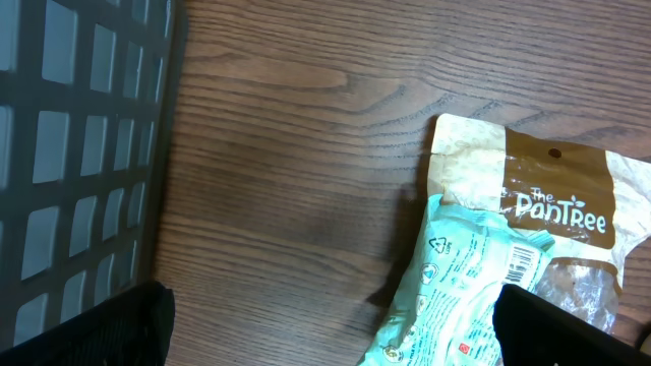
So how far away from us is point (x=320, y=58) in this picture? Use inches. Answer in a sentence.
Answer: Seen from the camera, point (x=320, y=58) lies at a depth of 8.9 inches.
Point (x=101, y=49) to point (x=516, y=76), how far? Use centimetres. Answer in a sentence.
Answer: distance from point (x=101, y=49) to point (x=516, y=76) is roughly 23.4 centimetres
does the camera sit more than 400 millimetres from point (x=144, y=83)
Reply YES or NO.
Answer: NO
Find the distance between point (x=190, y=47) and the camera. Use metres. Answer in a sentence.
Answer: Looking through the camera, point (x=190, y=47) is about 0.231 metres away.
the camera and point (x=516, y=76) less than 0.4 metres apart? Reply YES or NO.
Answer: YES
